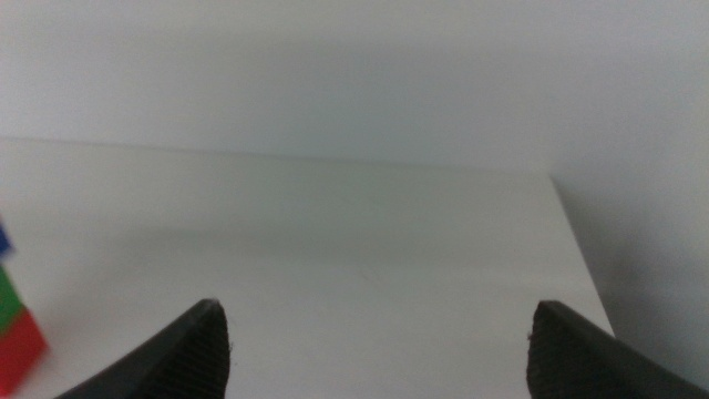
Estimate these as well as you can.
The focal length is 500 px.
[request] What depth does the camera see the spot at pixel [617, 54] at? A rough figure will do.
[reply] 58 cm.
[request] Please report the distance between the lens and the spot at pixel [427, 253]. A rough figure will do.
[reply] 52 cm.
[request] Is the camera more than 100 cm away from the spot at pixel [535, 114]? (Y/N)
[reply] N.
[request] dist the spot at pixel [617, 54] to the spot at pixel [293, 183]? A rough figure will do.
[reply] 41 cm.
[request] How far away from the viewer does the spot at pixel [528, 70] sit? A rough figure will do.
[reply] 60 cm.
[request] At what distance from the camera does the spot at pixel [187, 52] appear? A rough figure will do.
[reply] 61 cm.
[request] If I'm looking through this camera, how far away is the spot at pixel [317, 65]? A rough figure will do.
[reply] 61 cm.
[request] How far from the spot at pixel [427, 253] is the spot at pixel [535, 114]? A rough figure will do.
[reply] 25 cm.
